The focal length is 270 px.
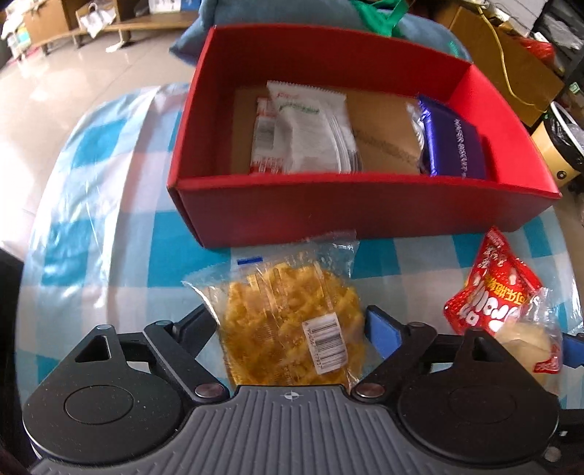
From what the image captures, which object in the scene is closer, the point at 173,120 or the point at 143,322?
the point at 143,322

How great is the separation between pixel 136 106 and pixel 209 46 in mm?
106

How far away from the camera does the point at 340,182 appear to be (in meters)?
0.115

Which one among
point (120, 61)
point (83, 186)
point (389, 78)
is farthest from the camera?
point (120, 61)

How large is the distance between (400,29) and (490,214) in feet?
0.865

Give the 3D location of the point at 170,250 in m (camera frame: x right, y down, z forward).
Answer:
(-0.078, 0.003, 0.164)

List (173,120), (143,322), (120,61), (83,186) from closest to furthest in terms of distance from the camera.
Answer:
(143,322) < (83,186) < (173,120) < (120,61)

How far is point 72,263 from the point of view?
0.503ft

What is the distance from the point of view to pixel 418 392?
0.055 m

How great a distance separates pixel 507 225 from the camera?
185 millimetres

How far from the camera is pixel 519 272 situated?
0.506ft

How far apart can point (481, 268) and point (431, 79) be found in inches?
8.32

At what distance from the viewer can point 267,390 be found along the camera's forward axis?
6.1 cm

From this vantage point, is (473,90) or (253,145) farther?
(473,90)

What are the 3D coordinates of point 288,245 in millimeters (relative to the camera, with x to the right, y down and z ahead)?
(-2, -1, 171)

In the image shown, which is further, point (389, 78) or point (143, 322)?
point (389, 78)

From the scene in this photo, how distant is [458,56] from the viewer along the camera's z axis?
24.1 centimetres

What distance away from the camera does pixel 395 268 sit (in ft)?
0.569

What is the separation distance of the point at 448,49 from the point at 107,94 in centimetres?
84.6

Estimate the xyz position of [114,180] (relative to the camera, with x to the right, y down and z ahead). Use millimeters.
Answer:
(-140, -52, 179)

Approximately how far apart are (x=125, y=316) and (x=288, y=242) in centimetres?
11.5

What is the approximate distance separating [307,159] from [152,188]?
0.375 feet

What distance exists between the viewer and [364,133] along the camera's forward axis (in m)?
0.217
